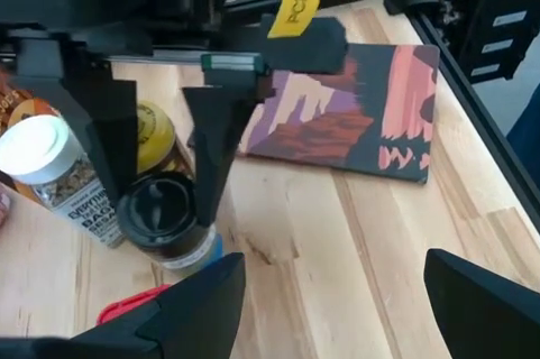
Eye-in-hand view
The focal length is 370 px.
Estimate the vertical offset, in the end effector's frame, from the end-effector axis to the yellow-lidded jar @ <162, 157>.
Up: 0.8cm.
am i left of the white-capped seasoning jar @ <39, 155>
Reply YES or NO.
NO.
Which side would I find the yellow-lidded jar @ <162, 157> on relative to my fingers, left or right?
Left.
How far is the yellow-lidded jar @ <162, 157> beyond where the jaws currently end, along the gripper axis?
12.0cm.
How far does the white-capped seasoning jar @ <39, 155> lie from the point of view of this shot?
21.2cm.
Up or down from the gripper's aim in the wrist cam: how far to the white-capped seasoning jar @ <39, 155>?
Up: 1.1cm.
